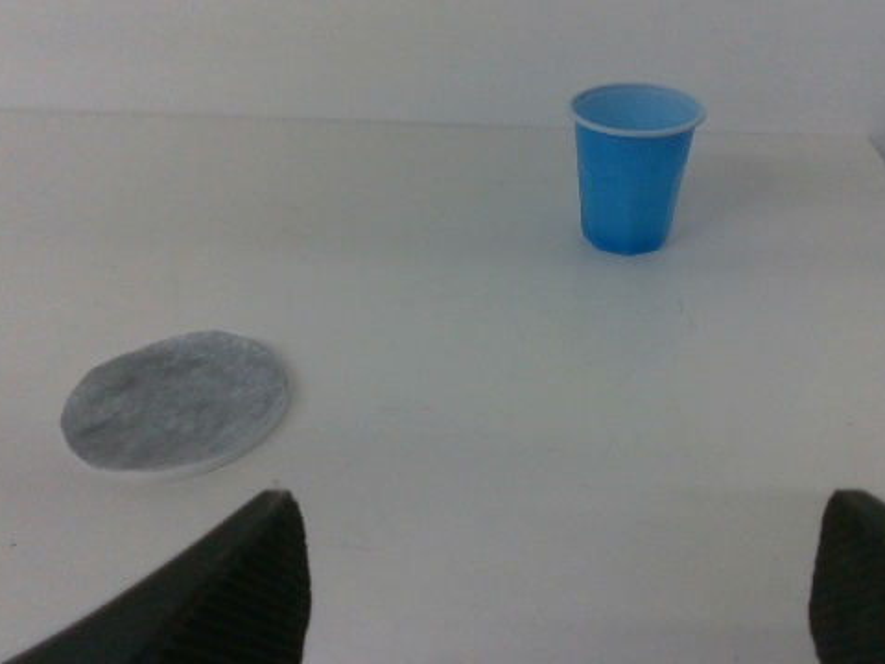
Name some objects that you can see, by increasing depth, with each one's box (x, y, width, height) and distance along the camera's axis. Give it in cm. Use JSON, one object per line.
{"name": "gray fabric pad", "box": [61, 332, 227, 148], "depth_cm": 35.1}
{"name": "blue plastic cup", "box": [570, 83, 134, 172], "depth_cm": 41.2}

